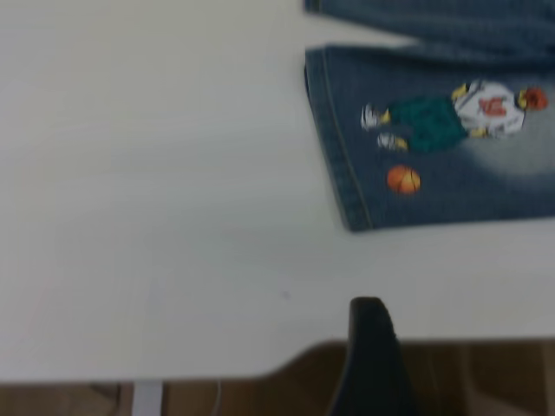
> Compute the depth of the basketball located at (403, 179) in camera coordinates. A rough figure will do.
~40 centimeters.
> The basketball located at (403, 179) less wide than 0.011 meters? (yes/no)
No.
